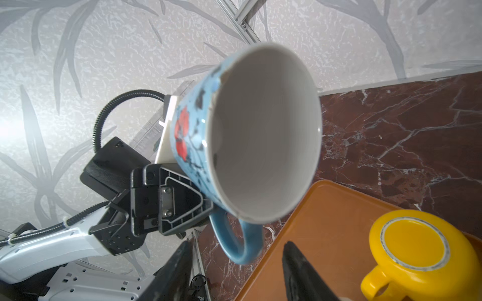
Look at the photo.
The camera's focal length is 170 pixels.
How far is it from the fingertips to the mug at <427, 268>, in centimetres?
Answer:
approx. 20.4 cm
